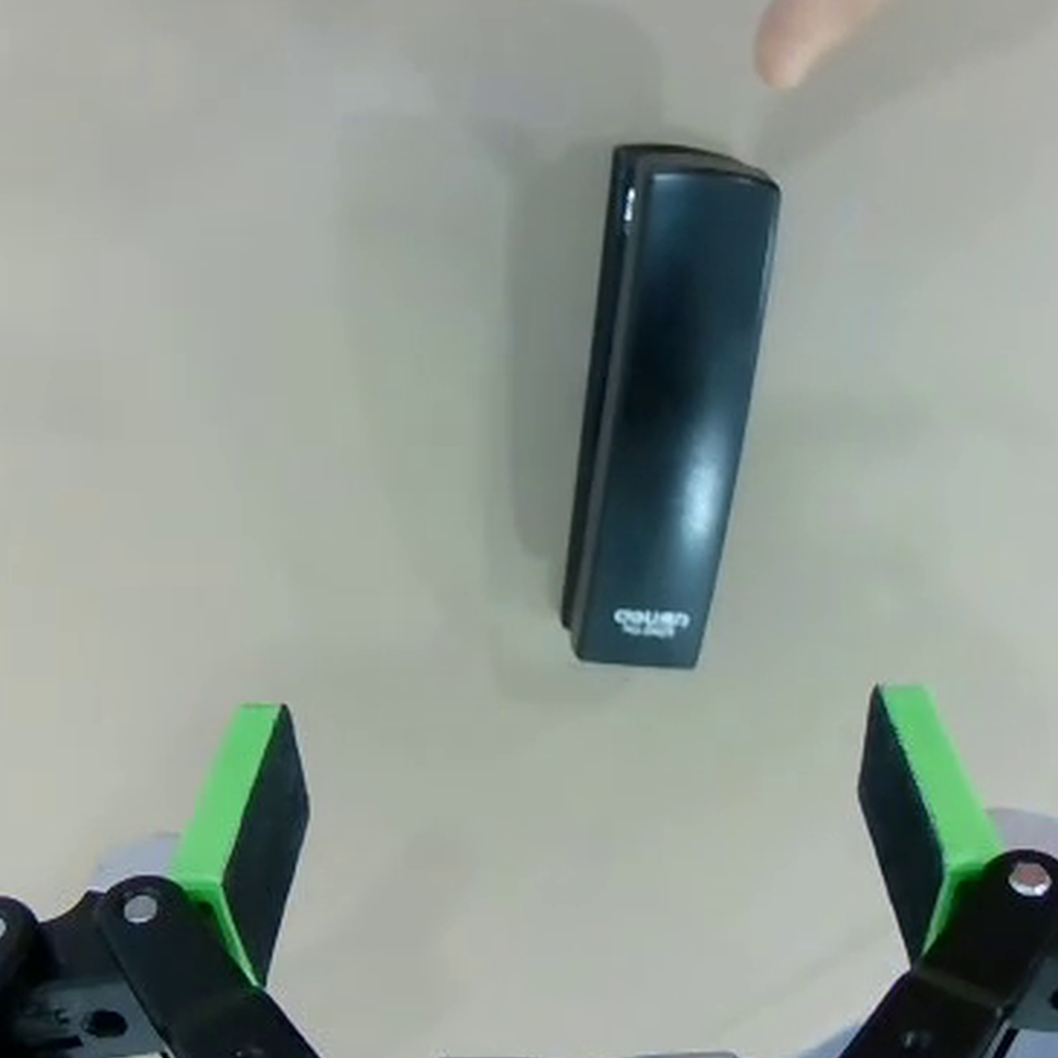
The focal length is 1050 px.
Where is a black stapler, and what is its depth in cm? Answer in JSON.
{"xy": [691, 218], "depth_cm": 20.1}
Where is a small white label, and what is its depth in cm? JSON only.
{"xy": [659, 624], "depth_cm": 22.9}
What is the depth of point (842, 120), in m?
0.250
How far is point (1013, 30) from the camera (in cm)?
24.8
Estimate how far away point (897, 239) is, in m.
0.255
